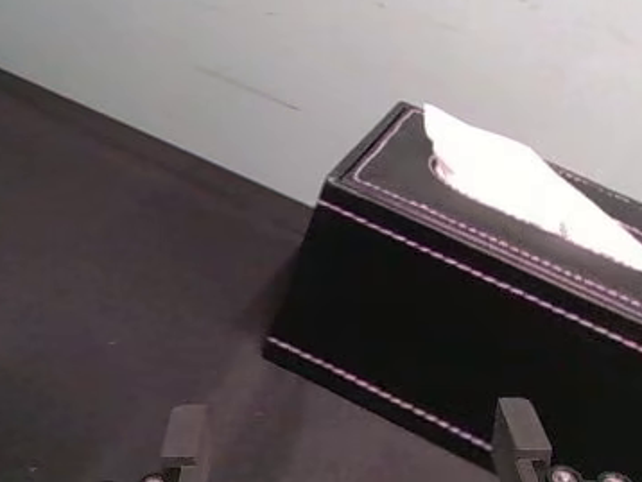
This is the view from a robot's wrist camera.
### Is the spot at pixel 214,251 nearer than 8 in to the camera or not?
no

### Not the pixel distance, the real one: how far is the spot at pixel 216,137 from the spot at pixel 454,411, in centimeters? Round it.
51 cm

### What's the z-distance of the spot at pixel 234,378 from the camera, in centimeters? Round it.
31 cm

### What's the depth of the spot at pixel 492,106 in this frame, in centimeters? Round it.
64 cm

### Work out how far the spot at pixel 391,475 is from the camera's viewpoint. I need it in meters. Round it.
0.29 m

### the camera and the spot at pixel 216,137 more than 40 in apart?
no

